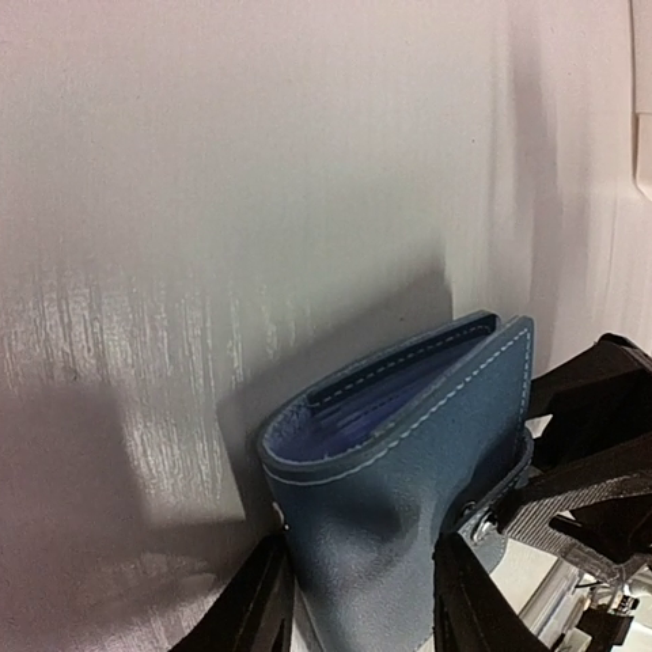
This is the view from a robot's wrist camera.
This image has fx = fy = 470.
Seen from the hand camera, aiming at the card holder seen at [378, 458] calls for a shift up.
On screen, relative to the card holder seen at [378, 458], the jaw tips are lower.
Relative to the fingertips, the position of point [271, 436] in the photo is higher.
